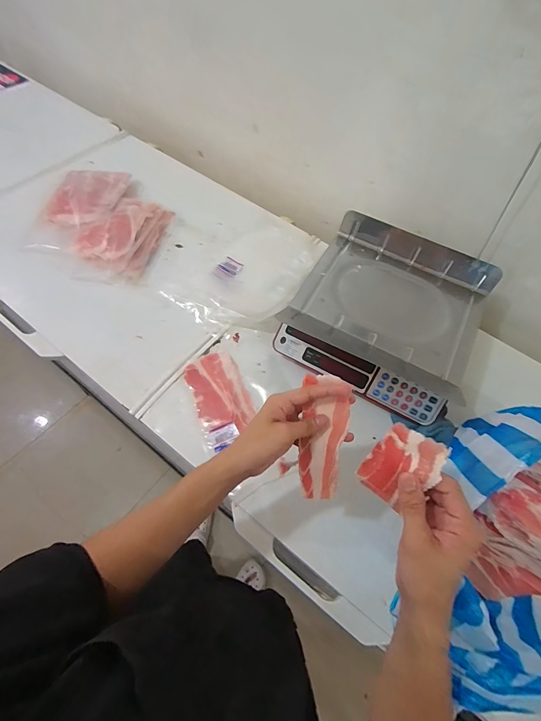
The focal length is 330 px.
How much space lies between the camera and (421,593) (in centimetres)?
29.9

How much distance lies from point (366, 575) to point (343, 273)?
566 millimetres

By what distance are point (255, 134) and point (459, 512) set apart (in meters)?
1.028

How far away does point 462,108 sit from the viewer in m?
0.596

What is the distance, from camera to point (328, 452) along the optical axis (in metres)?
0.428

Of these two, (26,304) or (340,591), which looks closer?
(340,591)

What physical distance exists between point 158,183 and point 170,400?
696 millimetres

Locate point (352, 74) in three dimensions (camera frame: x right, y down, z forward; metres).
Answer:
(0.173, -0.604, 0.691)

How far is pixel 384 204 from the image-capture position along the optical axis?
2.559 feet

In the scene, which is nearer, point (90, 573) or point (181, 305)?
point (90, 573)

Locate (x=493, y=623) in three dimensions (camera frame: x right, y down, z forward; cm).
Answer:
(26.8, 31.7, 39.4)

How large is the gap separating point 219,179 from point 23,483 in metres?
1.626

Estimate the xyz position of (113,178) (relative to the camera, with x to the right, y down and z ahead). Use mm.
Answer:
(-422, -488, 878)

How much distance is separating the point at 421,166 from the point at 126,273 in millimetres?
700

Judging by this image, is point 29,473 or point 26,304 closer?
point 26,304

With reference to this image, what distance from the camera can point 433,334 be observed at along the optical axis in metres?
0.638

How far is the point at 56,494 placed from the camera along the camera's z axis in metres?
1.506

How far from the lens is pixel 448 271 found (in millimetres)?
702

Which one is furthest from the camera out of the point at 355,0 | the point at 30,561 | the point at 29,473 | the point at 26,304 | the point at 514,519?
the point at 29,473

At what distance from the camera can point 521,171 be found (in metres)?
0.567

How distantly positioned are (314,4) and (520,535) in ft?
3.297

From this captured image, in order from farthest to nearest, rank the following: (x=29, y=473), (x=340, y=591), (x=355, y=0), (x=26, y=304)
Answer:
(x=29, y=473) → (x=26, y=304) → (x=355, y=0) → (x=340, y=591)

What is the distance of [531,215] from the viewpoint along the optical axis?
0.639 metres
